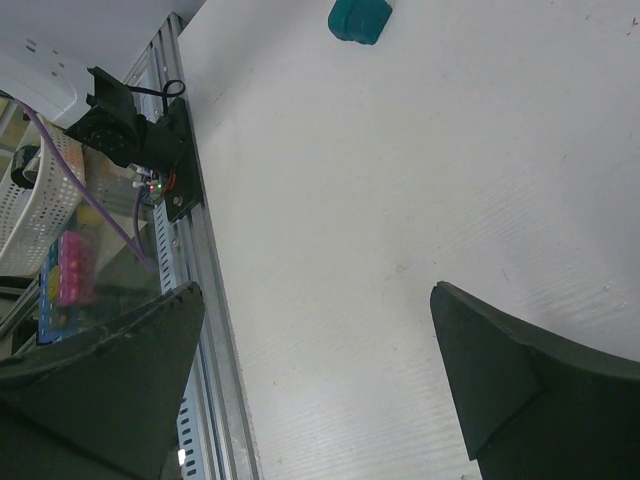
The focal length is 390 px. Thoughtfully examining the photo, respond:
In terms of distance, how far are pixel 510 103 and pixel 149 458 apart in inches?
11.81

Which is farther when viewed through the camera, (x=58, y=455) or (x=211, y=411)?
(x=211, y=411)

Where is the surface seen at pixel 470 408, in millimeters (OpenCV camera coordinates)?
(43, 48, 111)

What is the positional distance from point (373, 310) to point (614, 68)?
0.755ft

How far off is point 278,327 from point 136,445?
0.284 meters

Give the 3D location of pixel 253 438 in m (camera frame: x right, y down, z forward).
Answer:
(-0.065, 0.187, 0.370)

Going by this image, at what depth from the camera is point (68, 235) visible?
0.747 meters

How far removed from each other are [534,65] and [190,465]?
0.494 m

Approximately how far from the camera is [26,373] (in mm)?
63

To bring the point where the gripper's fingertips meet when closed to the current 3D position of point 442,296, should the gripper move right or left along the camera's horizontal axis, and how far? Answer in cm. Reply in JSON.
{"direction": "right", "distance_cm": 4.4}

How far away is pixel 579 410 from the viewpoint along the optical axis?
0.065 m

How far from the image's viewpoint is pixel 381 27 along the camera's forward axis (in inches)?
14.49

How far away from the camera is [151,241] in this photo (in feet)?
1.879

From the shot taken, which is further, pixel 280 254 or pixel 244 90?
pixel 244 90

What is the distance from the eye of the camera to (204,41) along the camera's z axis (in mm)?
589

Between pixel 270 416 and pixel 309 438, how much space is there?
4.9 cm

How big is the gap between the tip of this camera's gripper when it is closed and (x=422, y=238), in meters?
0.174

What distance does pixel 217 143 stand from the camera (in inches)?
19.98

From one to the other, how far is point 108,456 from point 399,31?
38.4 cm

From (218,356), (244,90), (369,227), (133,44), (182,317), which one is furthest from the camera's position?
(133,44)

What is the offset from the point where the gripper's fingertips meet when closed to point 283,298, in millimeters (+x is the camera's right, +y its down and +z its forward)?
(-36, 37, 231)

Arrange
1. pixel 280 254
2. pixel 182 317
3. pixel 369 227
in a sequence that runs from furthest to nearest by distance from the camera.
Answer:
pixel 280 254 → pixel 369 227 → pixel 182 317

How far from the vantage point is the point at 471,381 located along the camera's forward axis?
110 millimetres

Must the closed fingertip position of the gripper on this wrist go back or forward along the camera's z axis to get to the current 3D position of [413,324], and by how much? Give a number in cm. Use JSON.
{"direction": "forward", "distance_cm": 14.3}

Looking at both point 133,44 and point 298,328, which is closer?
point 298,328

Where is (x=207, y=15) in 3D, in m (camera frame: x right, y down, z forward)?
(-0.178, -0.354, 0.601)

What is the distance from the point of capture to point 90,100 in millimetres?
427
